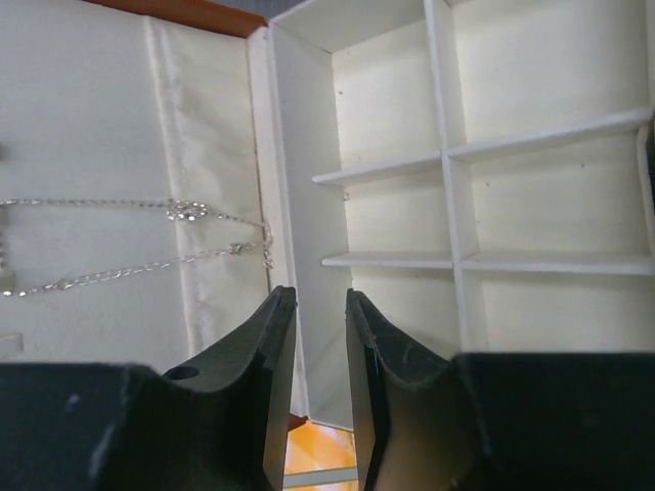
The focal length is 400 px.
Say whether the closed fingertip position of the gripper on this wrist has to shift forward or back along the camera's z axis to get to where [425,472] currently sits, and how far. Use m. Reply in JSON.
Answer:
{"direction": "back", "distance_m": 0.100}

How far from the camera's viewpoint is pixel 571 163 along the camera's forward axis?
7.54 inches

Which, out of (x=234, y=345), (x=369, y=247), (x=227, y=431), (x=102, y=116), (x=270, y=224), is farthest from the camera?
(x=369, y=247)

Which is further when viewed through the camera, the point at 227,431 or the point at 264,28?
the point at 264,28

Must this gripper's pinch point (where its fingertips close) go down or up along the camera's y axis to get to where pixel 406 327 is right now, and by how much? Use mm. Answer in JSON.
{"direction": "down", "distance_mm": 31}

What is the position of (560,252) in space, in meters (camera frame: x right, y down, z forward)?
(0.114, 0.002, 0.197)

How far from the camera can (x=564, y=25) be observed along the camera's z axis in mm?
189

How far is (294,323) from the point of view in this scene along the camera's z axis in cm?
13.7

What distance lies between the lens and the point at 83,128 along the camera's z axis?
0.588 ft

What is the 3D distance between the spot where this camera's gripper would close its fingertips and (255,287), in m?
0.09

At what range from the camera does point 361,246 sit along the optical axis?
0.26m

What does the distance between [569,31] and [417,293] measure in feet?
0.50

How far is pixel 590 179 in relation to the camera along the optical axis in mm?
188

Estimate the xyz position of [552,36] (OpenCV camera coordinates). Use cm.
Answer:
(10.8, -10.2, 19.2)

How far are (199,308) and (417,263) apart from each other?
0.378ft

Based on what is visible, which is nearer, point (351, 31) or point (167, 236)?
point (167, 236)

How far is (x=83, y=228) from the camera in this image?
177 mm

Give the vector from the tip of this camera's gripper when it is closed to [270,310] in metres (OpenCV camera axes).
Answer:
(-0.013, 0.000, -0.032)

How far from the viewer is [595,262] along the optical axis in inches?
6.62

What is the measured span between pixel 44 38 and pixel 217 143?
0.08 m

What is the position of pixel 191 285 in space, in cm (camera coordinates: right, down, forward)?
(-7.0, 2.0, 20.6)

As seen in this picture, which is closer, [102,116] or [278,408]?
[278,408]

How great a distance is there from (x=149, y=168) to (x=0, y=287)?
0.08 metres

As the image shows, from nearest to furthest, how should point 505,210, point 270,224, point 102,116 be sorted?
1. point 102,116
2. point 505,210
3. point 270,224

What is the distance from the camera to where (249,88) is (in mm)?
233

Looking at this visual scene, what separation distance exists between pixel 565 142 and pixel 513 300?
8.2cm

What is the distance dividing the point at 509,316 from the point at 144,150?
205 millimetres
